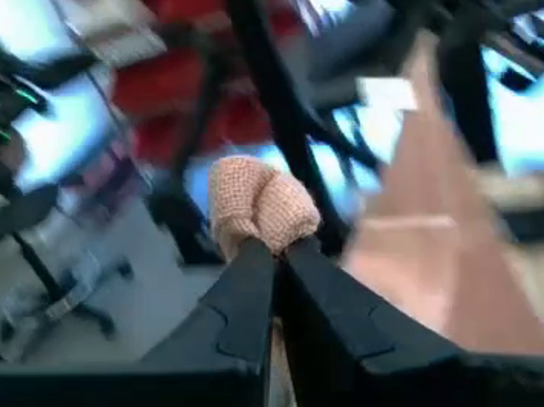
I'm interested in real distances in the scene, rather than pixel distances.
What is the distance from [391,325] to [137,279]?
7.664ft

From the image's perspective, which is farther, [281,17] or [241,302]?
[281,17]

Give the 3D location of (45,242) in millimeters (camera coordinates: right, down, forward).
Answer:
(-1299, 224, 2737)

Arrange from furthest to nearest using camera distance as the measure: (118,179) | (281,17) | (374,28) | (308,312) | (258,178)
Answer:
(118,179), (281,17), (374,28), (258,178), (308,312)

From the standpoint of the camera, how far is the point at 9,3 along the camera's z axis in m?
2.952

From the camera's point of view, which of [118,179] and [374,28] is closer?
[374,28]

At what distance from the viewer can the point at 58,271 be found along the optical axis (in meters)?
2.433

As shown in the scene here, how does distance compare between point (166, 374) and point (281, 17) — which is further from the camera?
point (281, 17)

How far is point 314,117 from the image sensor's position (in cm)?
63.5

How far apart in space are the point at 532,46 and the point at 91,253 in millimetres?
2568

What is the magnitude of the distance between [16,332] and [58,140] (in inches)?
51.23

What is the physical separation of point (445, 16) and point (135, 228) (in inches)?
99.88

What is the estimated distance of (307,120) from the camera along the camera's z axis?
24.83 inches

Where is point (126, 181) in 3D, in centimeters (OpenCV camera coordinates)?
(-95.9, -14.7, 317.6)

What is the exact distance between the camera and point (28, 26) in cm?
303.9

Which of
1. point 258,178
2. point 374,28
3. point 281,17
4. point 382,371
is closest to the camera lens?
point 382,371

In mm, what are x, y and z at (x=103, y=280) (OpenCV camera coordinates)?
(-817, 373, 2348)

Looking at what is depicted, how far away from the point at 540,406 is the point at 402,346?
27 mm

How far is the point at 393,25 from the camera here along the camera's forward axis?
372mm

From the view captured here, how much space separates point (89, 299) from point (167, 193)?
1665 mm

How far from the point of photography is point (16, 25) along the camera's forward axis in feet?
9.814

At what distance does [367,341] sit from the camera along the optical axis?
0.064 metres

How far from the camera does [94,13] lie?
269.8cm
